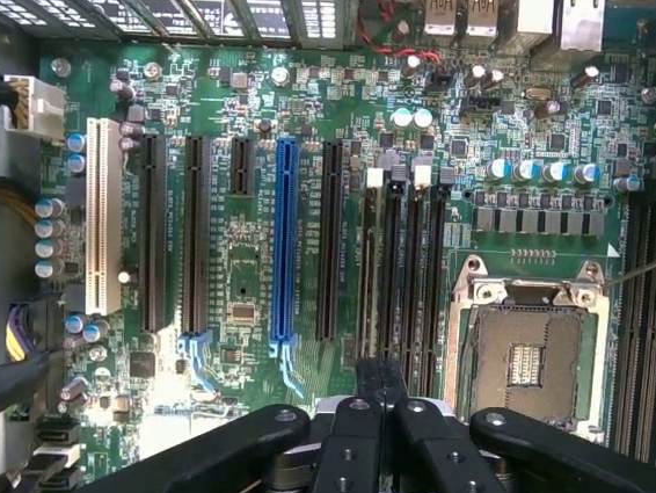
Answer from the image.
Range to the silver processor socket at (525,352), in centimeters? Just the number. 21
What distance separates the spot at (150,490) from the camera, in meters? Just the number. 0.08
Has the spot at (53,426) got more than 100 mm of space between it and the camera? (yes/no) Yes
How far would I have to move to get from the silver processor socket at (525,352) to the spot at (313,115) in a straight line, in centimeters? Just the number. 15
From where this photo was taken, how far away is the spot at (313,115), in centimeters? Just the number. 21
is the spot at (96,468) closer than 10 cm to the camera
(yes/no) No
